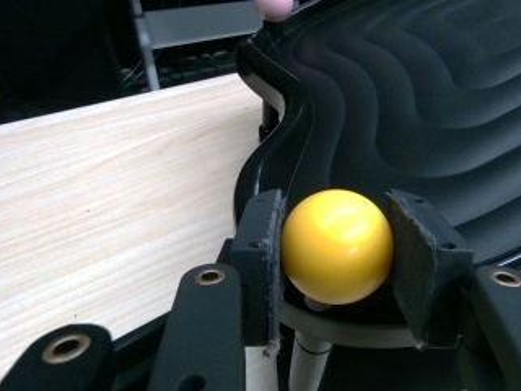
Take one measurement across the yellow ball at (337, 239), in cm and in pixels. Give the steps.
Actual span ~ 2.9 cm
Endpoints: (337, 189), (337, 303)
Span in the image = 303 - 189 = 114 px
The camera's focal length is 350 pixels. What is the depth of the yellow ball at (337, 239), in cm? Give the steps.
Distance from the camera = focal length * actual span / span in the image = 350 * 2.9 / 114 = 8.9 cm
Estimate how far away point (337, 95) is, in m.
0.187
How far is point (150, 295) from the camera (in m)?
0.227
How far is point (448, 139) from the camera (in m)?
0.146
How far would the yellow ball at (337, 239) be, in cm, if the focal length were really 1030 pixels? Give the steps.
Distance from the camera = focal length * actual span / span in the image = 1030 * 2.9 / 114 = 26.2 cm
